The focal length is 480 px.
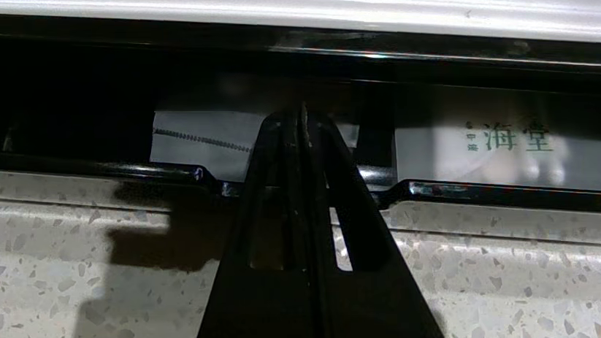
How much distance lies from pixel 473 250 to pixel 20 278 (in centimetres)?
14.7

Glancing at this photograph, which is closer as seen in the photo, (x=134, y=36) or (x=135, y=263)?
(x=134, y=36)

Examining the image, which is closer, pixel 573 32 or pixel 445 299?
pixel 573 32

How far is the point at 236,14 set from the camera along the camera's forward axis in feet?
0.339

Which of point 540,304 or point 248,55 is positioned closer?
point 248,55

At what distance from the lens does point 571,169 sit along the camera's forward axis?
0.145 metres

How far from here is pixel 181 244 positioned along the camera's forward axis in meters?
0.154

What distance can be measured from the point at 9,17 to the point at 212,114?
2.38 inches

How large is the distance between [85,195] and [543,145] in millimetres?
132

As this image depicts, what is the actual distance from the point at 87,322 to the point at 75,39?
0.091 m

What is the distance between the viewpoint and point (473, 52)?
102mm

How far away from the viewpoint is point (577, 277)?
157 mm

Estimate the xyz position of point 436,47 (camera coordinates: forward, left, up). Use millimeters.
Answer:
(102, -28, 26)

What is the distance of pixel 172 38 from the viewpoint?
10.1cm

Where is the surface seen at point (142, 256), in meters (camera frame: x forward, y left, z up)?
(0.153, 0.052, -0.029)

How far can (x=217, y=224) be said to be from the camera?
0.515 ft

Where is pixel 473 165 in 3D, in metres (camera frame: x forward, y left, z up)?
(0.143, -0.050, 0.001)

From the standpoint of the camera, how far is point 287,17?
0.338ft

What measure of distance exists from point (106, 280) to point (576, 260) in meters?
0.150

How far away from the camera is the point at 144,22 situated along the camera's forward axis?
102 millimetres

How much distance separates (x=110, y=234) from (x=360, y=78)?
0.099 meters
